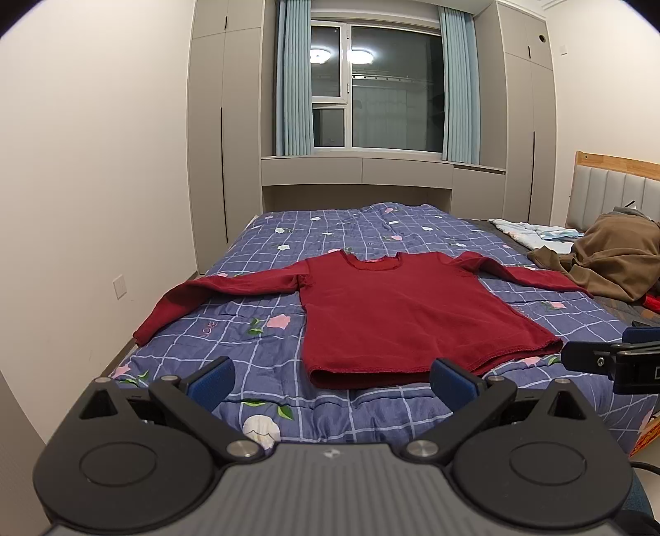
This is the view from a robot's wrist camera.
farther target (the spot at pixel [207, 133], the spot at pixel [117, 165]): The spot at pixel [207, 133].
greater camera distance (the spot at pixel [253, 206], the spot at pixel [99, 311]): The spot at pixel [253, 206].
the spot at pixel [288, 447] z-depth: 6.0 centimeters.
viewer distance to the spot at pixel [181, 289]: 52.3 centimeters.
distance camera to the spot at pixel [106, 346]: 109.2 centimeters.
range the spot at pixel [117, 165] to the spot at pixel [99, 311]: 69.8 centimeters.
